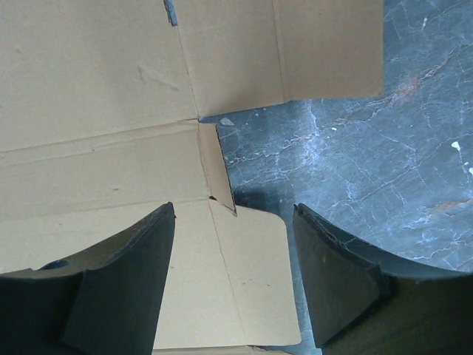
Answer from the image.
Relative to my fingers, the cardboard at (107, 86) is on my left.
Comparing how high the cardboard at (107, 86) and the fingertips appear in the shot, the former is higher.
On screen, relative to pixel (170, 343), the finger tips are higher.
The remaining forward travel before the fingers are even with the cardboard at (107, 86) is 0.095 meters.
